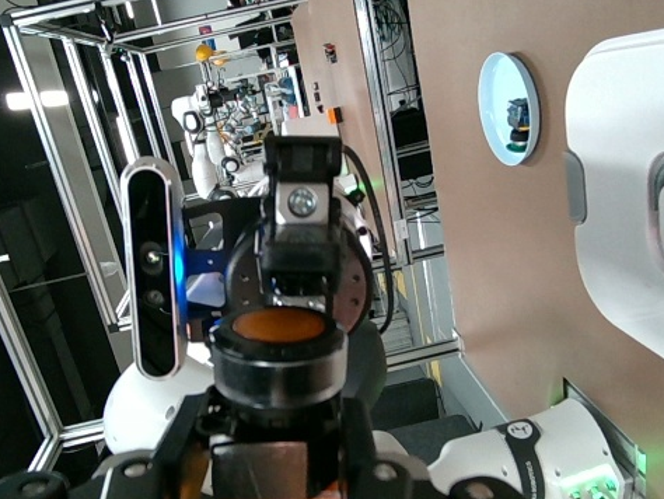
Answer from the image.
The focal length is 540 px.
Operator: Measure the straight-line distance from pixel column 471, row 142 to the round orange cap at column 278, row 328. Tell me briefly.
Robot: Straight line: 104 cm.
Operator: So which is further, pixel column 568, row 296 or the round orange cap at column 278, row 328? Tell me briefly.
Robot: That's pixel column 568, row 296.
Operator: What's the depth of pixel column 329, row 412 in this frame? Tell me briefly.
Robot: Its depth is about 14 cm.
Operator: Estimate how far from the lens pixel column 192, row 251 is. Tell me briefly.
Robot: That's 36 cm.
Operator: From the viewpoint of this shot, is pixel column 304, row 258 under 17 cm away? Write 1 for yes and 0 for no.
Robot: 0
